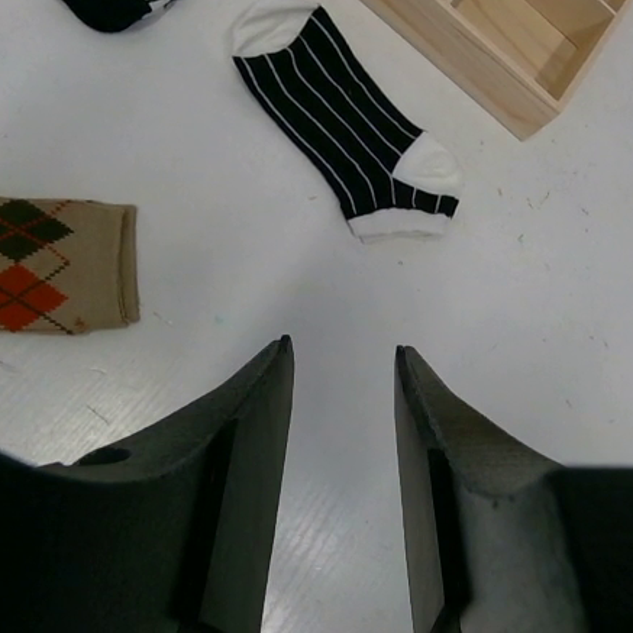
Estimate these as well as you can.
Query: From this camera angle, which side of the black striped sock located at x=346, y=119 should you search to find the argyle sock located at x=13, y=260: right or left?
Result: left
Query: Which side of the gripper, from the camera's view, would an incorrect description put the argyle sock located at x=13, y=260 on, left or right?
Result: right
